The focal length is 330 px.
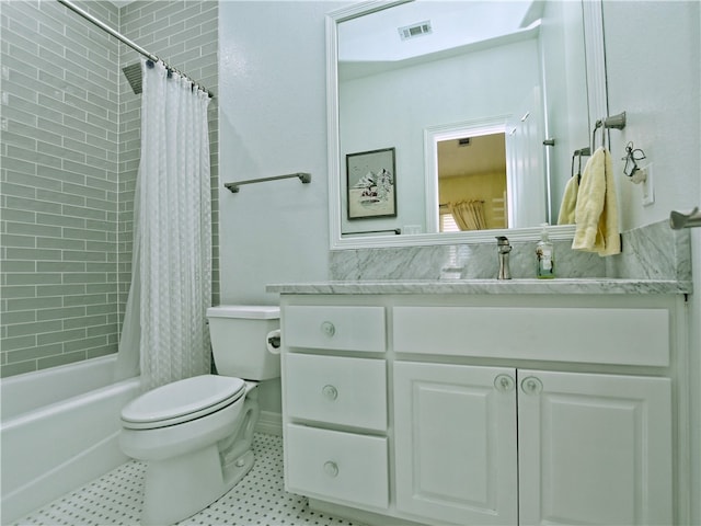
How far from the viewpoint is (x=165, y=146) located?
66.2 inches

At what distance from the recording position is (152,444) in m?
1.09

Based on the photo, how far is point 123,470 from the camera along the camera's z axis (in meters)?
1.51

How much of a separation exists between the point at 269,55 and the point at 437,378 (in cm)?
187

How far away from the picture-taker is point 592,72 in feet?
4.05

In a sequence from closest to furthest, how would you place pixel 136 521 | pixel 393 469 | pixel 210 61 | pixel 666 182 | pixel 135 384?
pixel 666 182, pixel 393 469, pixel 136 521, pixel 135 384, pixel 210 61

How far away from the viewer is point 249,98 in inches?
74.5

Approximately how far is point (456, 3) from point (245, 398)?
6.72 feet

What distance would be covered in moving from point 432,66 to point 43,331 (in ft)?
8.12

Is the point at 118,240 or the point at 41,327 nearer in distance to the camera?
the point at 41,327

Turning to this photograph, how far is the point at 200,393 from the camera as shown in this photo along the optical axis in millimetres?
1362

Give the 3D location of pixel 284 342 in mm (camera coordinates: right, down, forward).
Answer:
(-234, 280, 1165)

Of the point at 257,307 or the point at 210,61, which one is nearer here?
the point at 257,307

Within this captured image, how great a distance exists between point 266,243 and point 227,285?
36cm

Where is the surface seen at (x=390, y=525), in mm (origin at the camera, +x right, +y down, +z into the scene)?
(136, 892, 1123)

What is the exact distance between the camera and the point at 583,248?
1060 mm

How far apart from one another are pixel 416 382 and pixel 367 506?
0.44 meters

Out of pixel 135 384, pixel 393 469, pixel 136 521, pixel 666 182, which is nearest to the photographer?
pixel 666 182

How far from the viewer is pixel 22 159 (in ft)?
5.91

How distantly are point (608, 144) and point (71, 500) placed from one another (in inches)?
97.5

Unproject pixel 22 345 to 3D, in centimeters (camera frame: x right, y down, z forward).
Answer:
(-175, 44, 176)

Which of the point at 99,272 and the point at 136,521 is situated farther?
the point at 99,272

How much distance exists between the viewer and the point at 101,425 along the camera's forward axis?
1477mm
